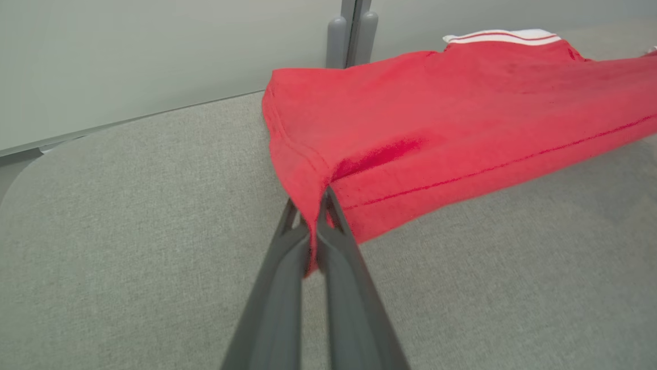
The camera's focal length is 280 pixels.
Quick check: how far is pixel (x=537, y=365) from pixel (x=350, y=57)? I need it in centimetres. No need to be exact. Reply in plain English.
The distance is about 64 cm.
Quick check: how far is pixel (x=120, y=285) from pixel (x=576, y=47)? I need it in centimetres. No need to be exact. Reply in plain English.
The distance is about 63 cm.
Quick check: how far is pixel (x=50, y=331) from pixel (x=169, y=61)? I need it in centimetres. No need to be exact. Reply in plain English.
The distance is about 50 cm.
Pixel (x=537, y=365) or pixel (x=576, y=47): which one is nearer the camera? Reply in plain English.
It's pixel (x=537, y=365).
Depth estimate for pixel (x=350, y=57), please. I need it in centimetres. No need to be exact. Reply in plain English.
66 cm.
